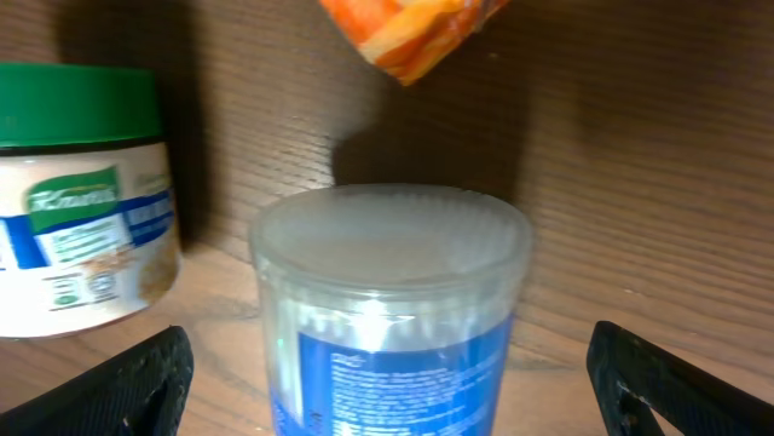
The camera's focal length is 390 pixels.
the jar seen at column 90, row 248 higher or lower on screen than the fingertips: Higher.
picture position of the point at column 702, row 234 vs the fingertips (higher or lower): Higher.
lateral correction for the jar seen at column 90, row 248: Left.
